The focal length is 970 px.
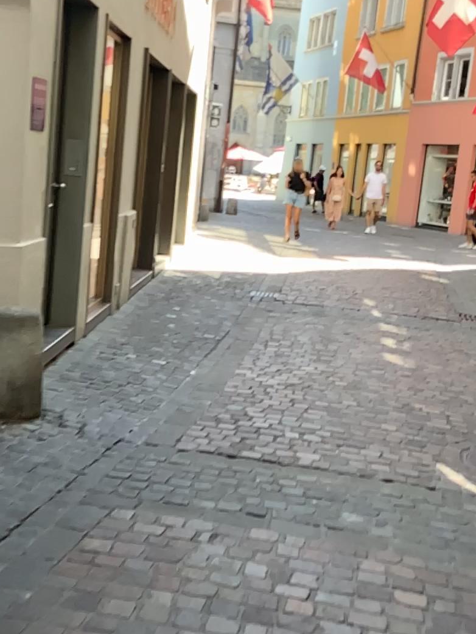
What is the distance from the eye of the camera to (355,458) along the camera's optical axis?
190 inches

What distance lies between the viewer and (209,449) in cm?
477

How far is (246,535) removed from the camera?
3.71m

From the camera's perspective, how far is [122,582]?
10.4 feet

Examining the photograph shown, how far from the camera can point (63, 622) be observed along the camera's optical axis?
113 inches

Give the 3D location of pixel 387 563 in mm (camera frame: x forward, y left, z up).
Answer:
(3591, -546, -903)

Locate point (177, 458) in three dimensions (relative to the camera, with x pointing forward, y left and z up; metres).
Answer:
(4.58, 0.29, -0.67)

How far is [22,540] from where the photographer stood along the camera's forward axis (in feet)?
11.3

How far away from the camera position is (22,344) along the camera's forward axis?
482 centimetres

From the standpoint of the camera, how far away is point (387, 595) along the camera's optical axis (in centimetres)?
331

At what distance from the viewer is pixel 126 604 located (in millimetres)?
3024
